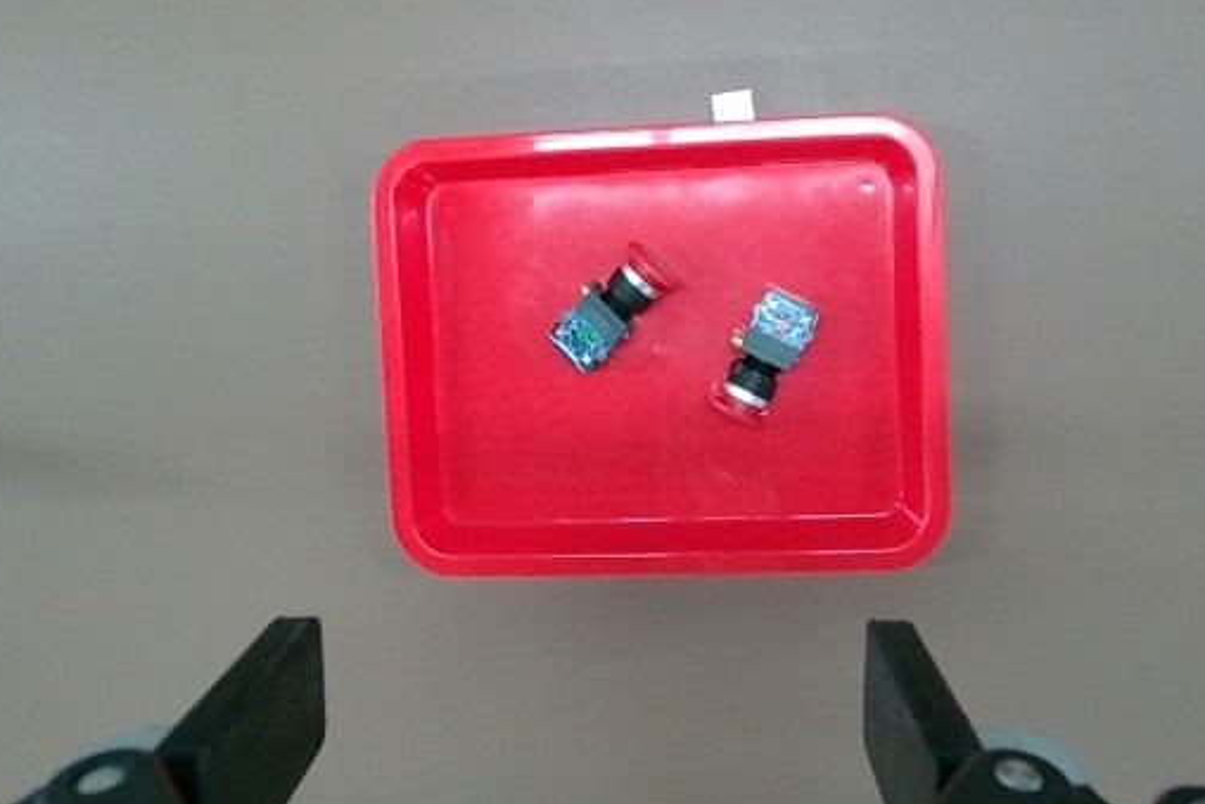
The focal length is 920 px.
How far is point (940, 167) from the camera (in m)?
0.518
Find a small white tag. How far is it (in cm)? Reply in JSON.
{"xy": [724, 103], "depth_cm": 55.3}
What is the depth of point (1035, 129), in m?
0.537
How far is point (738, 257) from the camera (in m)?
0.557
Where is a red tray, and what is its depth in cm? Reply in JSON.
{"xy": [423, 425], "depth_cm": 56.7}
